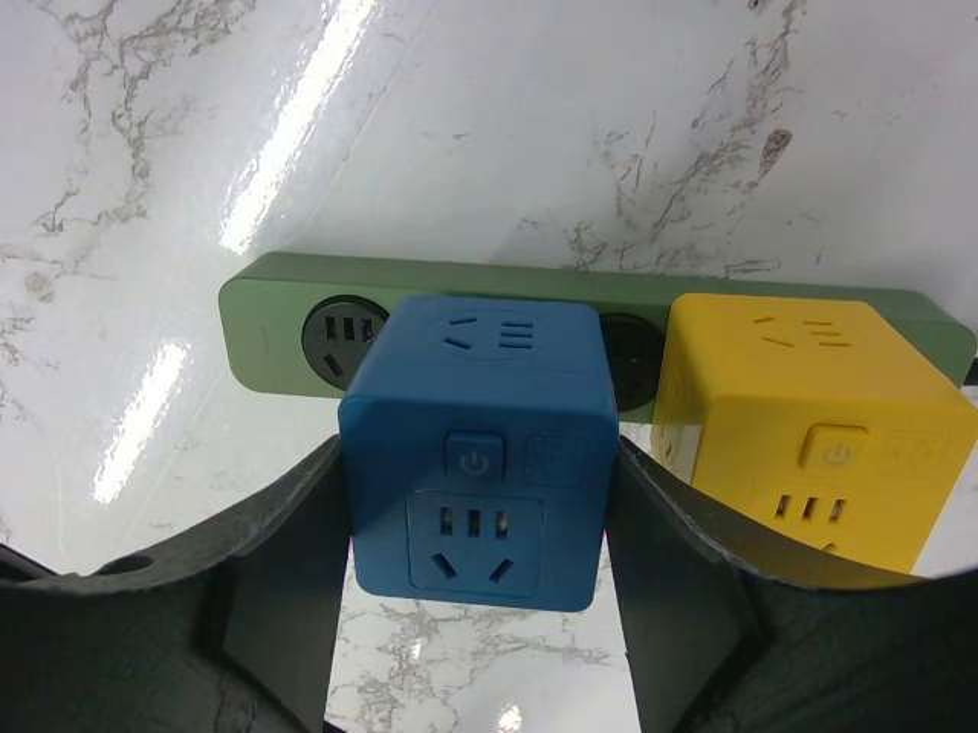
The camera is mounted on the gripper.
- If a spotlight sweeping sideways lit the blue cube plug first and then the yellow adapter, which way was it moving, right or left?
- Right.
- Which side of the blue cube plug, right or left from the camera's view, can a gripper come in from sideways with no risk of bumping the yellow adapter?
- Left.
